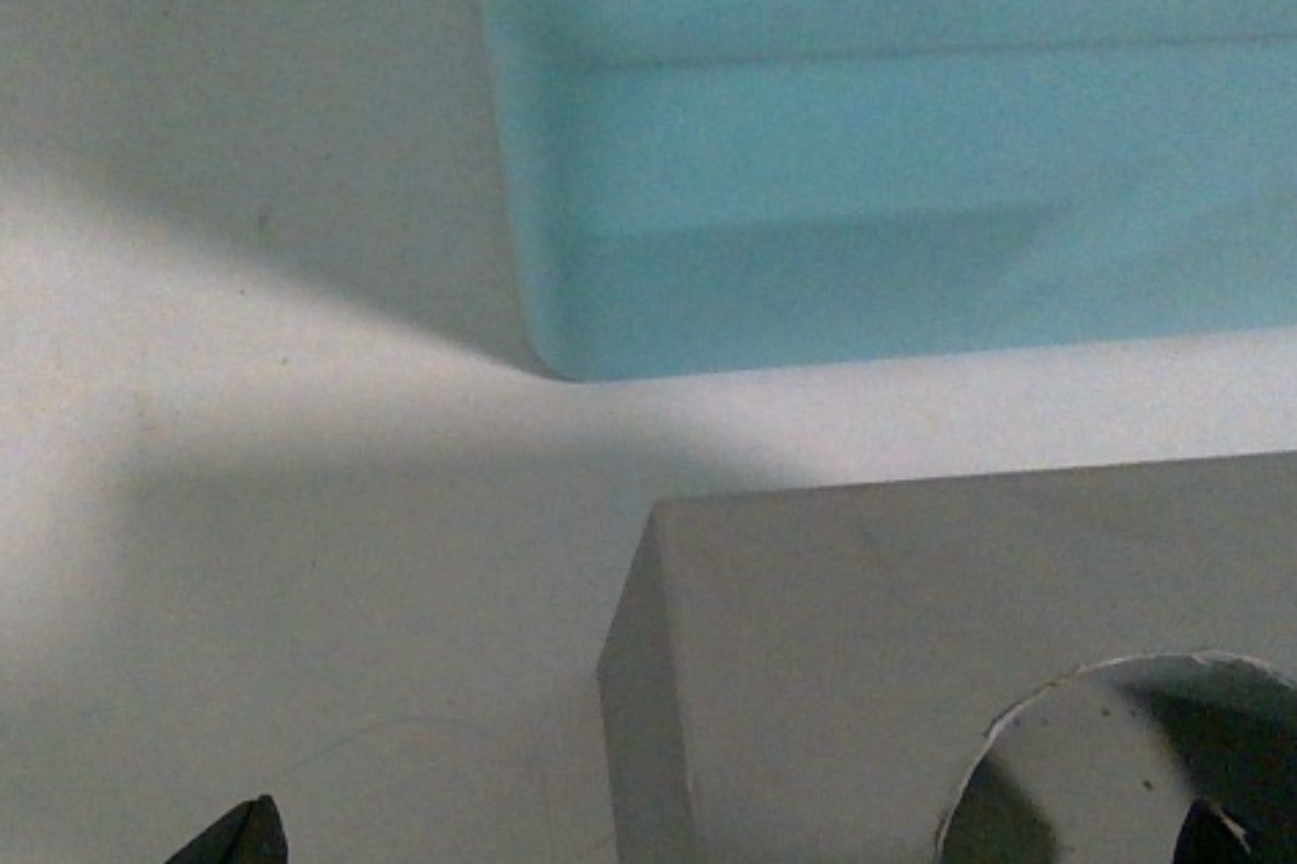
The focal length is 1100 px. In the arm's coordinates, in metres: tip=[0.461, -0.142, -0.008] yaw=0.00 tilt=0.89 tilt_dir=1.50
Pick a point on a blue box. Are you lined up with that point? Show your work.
Blue box: at (856, 133)
Going straight down, the gripper lands at: (703, 811)
Gap right in the picture: about 0.017 m
Gap up in the picture: about 0.073 m
Picture right, in the arm's axes = (cos(yaw), sin(yaw)) = (cos(0.00), sin(0.00)) = (1.000, 0.000)
Picture up, in the arm's axes = (-sin(yaw), cos(yaw)) = (0.000, 1.000)
Move = gap right * picture right + gap up * picture up = 0.017 * (1.000, 0.000) + 0.073 * (0.000, 1.000) = (0.017, 0.073) m
Goal = tip + move = (0.461, -0.142) + (0.017, 0.073) = (0.478, -0.069) m
Distance to move = sqrt(0.017^2 + 0.073^2) = 0.075 m
Lined up (within 0.02 m)? 0.075 >= 0.02, so no
